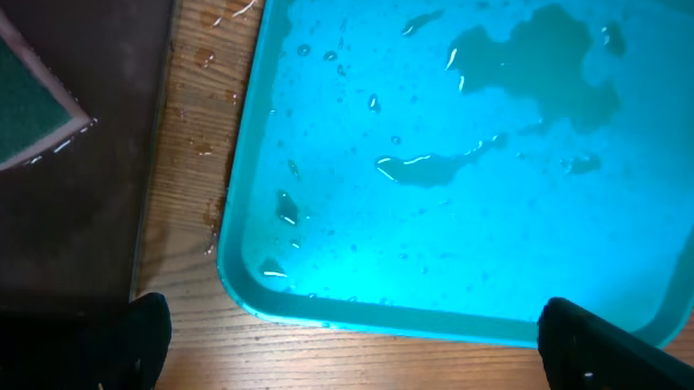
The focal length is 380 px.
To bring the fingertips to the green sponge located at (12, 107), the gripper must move seventeen centimetres to the left, two centimetres up and twelve centimetres forward.
